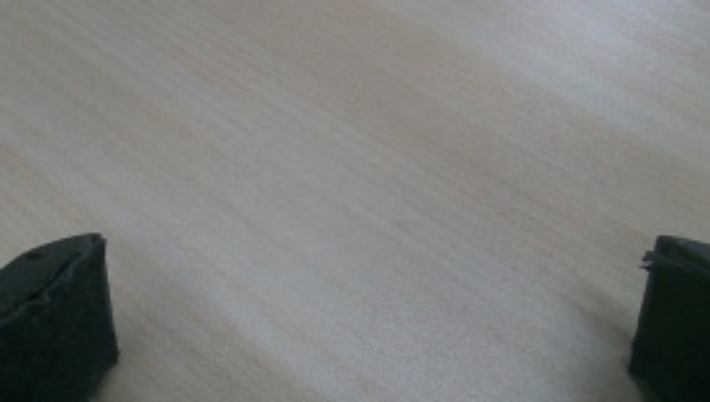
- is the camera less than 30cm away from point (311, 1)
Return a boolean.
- True
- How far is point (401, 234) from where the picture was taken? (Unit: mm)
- 109mm.
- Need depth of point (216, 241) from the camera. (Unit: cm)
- 11cm.
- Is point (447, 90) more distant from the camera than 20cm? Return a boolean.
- False
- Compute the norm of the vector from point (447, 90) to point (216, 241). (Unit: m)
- 0.06m.
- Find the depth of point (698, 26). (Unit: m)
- 0.14m.
